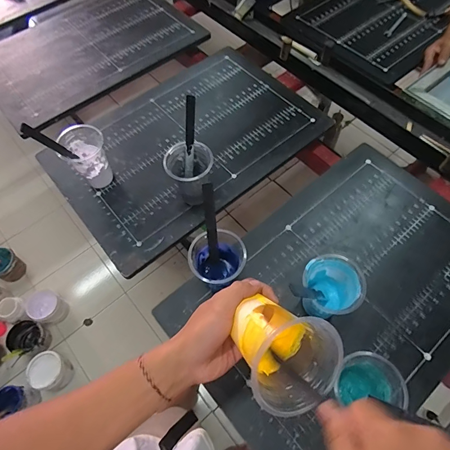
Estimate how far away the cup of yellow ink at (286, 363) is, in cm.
32.7
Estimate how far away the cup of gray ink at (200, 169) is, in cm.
65.3
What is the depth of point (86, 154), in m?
0.64
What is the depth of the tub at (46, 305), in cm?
134.4
